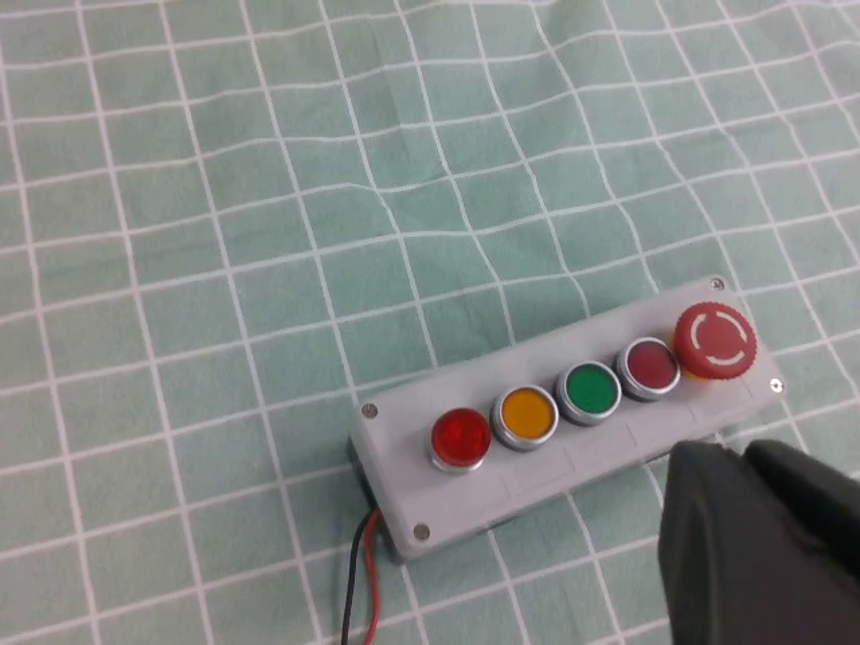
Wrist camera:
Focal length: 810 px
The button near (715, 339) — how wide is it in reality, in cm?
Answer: Around 3.8 cm
